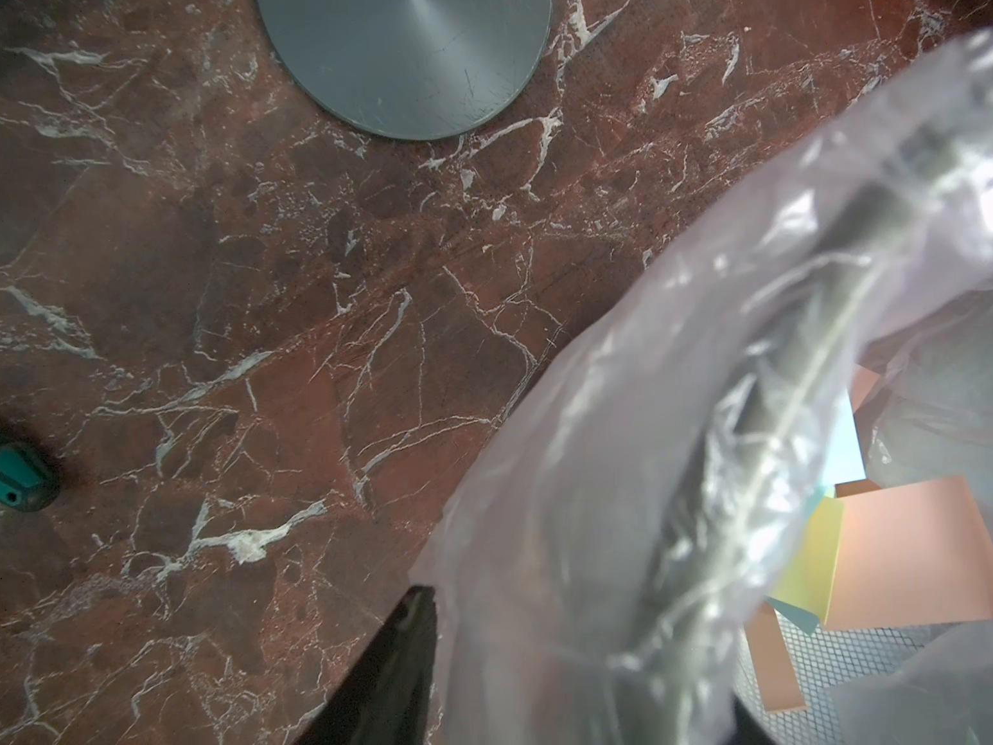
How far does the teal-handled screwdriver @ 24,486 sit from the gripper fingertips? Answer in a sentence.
The distance separating the teal-handled screwdriver @ 24,486 from the fingertips is 13.4 in.
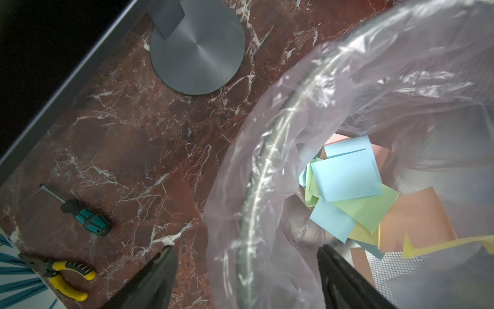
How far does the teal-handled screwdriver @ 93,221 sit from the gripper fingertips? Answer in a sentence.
The distance separating the teal-handled screwdriver @ 93,221 from the fingertips is 14.6 in.
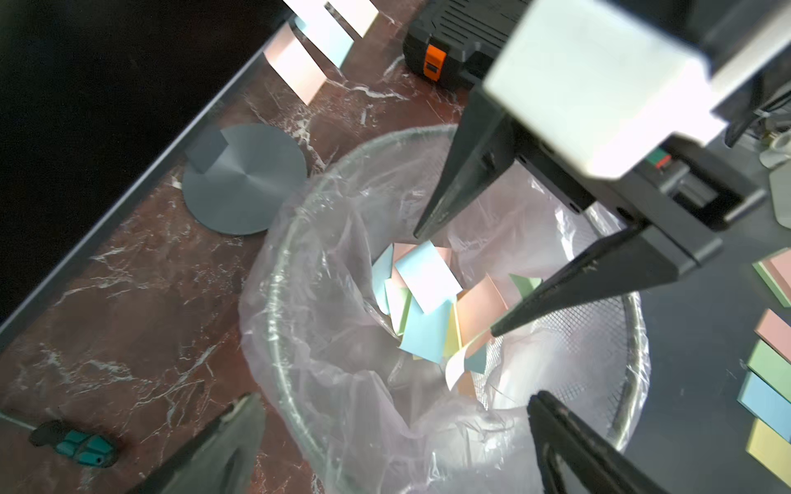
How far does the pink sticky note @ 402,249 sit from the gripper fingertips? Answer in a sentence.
The distance separating the pink sticky note @ 402,249 from the fingertips is 9.9 in.
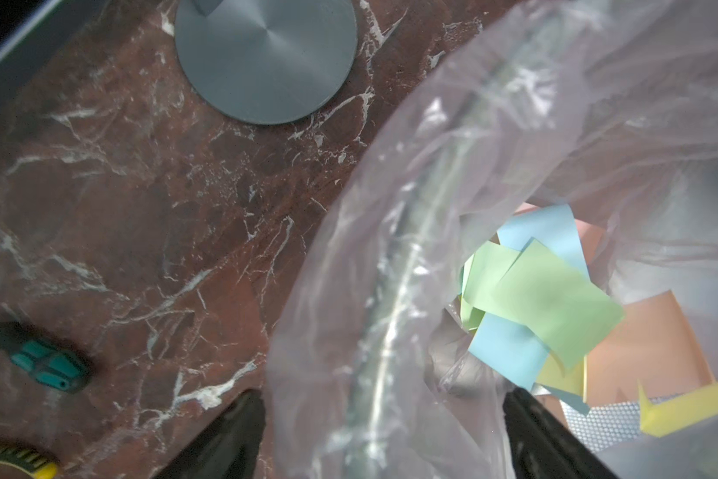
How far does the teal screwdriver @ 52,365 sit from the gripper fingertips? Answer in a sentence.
The distance separating the teal screwdriver @ 52,365 from the fingertips is 14.4 in.
